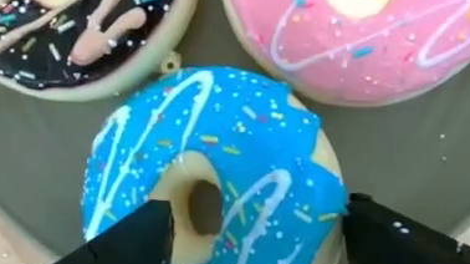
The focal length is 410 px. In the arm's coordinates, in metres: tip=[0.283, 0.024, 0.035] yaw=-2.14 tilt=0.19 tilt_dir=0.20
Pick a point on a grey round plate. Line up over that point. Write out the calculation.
Grey round plate: pixel (20, 137)
Going straight down, the gripper lands at: (259, 209)
Error right in the picture ≈ -0.089 m
Error up in the picture ≈ 0.011 m
Picture right, in the arm's axes = (cos(yaw), sin(yaw)) = (cos(-2.14), sin(-2.14)) = (-0.539, -0.842)
Picture up, in the arm's axes = (-sin(yaw), cos(yaw)) = (0.842, -0.539)
Move = error right × picture right + error up × picture up = -0.089 × (-0.539, -0.842) + 0.011 × (0.842, -0.539) = (0.057, 0.069) m
New position = tip + move = (0.283, 0.024) + (0.057, 0.069) = (0.340, 0.093) m
Length of the move = √(0.057² + 0.069²) = 0.089 m
Lined up before moving (within 0.02 m)? 0.089 ≥ 0.02, so no
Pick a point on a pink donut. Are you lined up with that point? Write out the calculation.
Pink donut: pixel (364, 46)
Going straight down, the gripper lands at: (259, 209)
Error right in the picture ≈ 0.025 m
Error up in the picture ≈ 0.042 m
Picture right, in the arm's axes = (cos(yaw), sin(yaw)) = (cos(-2.14), sin(-2.14)) = (-0.539, -0.842)
Picture up, in the arm's axes = (-sin(yaw), cos(yaw)) = (0.842, -0.539)
Move = error right × picture right + error up × picture up = 0.025 × (-0.539, -0.842) + 0.042 × (0.842, -0.539) = (0.022, -0.044) m
New position = tip + move = (0.283, 0.024) + (0.022, -0.044) = (0.305, -0.020) m
Length of the move = √(0.022² + (-0.044)²) = 0.049 m
Lined up (within 0.02 m)? 0.049 ≥ 0.02, so no
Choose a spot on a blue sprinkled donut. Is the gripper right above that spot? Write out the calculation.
Blue sprinkled donut: pixel (219, 127)
Going straight down, the gripper lands at: (259, 209)
Error right in the picture ≈ -0.011 m
Error up in the picture ≈ 0.023 m
Picture right, in the arm's axes = (cos(yaw), sin(yaw)) = (cos(-2.14), sin(-2.14)) = (-0.539, -0.842)
Picture up, in the arm's axes = (-sin(yaw), cos(yaw)) = (0.842, -0.539)
Move = error right × picture right + error up × picture up = -0.011 × (-0.539, -0.842) + 0.023 × (0.842, -0.539) = (0.025, -0.003) m
New position = tip + move = (0.283, 0.024) + (0.025, -0.003) = (0.308, 0.021) m
Length of the move = √(0.025² + (-0.003)²) = 0.025 m
Lined up (within 0.02 m)? 0.025 ≥ 0.02, so no
